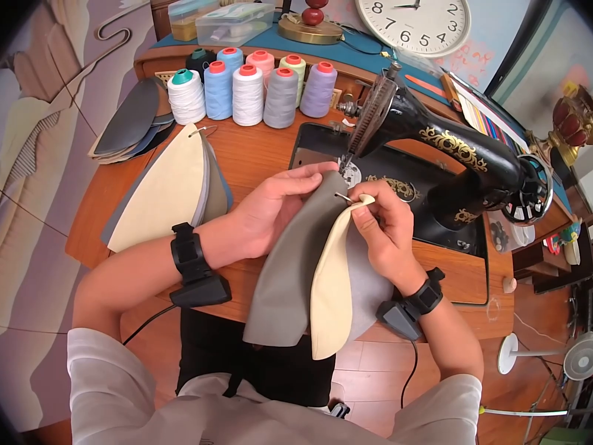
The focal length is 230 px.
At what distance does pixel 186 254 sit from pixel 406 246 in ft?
0.77

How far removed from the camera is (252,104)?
0.33 meters

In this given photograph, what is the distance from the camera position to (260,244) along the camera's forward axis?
0.25 metres

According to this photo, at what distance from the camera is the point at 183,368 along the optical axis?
433 mm

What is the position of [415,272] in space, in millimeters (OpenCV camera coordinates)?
(144, 59, 243)

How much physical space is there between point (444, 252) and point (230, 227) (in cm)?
35.0

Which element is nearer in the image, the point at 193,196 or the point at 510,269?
the point at 193,196

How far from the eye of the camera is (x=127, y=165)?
12.87 inches

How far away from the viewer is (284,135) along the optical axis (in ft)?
1.23

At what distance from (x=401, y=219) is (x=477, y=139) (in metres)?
0.17

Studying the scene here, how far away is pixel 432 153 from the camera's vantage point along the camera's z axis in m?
0.41

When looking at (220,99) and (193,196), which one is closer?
(193,196)

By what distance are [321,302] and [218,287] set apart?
11.6 centimetres

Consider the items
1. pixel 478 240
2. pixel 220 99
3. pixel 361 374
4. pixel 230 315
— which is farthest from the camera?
pixel 361 374

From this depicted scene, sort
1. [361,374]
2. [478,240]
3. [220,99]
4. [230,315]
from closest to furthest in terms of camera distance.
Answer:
1. [230,315]
2. [220,99]
3. [478,240]
4. [361,374]

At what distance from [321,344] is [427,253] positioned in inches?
9.00

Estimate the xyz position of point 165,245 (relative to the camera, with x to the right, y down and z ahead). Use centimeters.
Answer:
(-14.3, 2.3, 21.8)

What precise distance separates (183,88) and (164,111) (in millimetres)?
85

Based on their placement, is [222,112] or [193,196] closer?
[193,196]

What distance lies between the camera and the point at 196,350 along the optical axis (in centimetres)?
43.1

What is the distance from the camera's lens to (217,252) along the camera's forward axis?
9.26 inches

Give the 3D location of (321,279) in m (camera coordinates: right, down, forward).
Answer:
(0.028, 0.064, 0.249)

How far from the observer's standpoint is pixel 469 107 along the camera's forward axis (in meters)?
0.35
